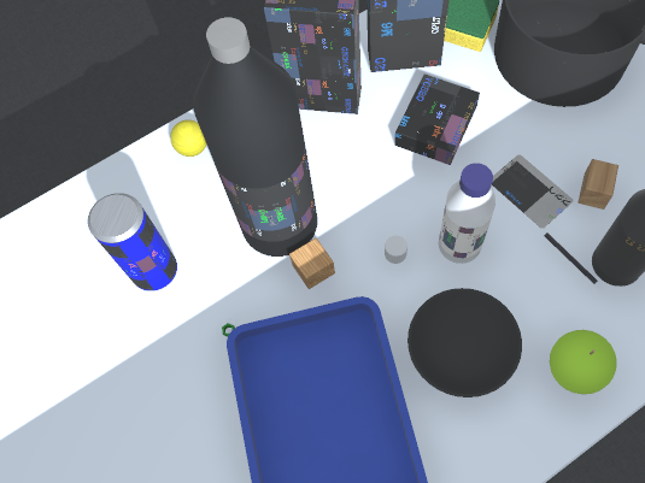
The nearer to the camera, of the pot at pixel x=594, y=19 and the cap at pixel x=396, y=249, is the cap.
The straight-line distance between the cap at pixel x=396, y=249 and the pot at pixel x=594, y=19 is 16.6 in.
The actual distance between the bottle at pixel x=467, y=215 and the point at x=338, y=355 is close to 7.9 in.
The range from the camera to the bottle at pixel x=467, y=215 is 27.1 in.
